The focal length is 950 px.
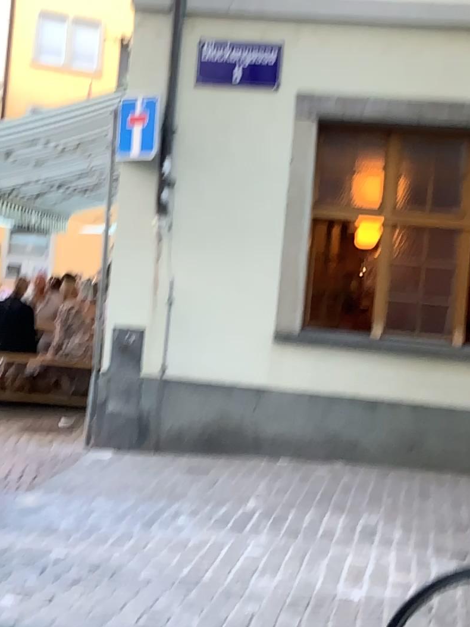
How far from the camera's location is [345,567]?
489 centimetres

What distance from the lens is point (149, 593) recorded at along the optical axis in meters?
4.47

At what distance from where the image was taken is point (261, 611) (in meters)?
4.33

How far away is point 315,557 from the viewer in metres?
5.02
